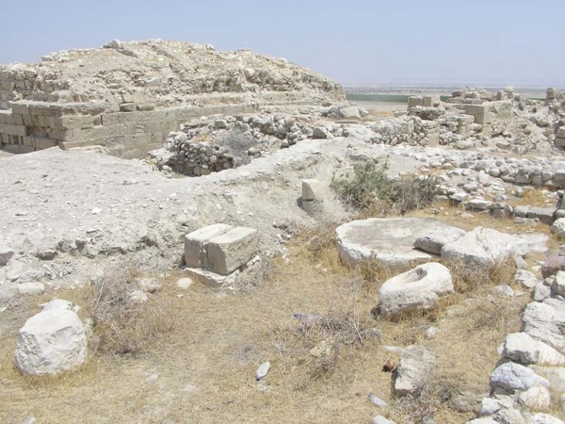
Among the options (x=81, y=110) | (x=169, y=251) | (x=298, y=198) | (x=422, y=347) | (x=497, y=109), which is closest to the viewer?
(x=422, y=347)

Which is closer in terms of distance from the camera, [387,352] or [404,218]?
[387,352]

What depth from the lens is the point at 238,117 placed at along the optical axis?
11.3 metres

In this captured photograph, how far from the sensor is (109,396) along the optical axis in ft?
12.6

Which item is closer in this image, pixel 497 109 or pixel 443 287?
pixel 443 287

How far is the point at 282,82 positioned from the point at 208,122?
7572 mm

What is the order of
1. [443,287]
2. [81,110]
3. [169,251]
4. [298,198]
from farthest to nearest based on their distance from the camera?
[81,110]
[298,198]
[169,251]
[443,287]

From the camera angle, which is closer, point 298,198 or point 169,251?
point 169,251

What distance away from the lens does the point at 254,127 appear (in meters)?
10.8

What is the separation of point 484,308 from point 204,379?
249cm

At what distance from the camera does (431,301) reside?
181 inches

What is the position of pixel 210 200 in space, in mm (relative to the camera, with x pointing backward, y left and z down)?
(-6998, 1014, -166)

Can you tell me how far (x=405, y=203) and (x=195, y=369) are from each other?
4.58m

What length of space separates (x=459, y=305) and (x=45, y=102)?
444 inches

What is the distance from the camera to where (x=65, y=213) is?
6280 mm

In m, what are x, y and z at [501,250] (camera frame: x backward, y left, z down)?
(-5.34, -2.37, 0.41)

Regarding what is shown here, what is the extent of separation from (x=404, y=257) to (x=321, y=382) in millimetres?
2195

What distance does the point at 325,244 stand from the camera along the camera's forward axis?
6475mm

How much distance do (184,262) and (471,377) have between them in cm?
368

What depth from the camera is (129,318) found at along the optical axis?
185 inches

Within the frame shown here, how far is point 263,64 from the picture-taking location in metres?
19.4

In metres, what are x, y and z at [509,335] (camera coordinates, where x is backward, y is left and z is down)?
(-3.51, -1.62, 0.88)

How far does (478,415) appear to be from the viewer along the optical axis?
10.2 feet
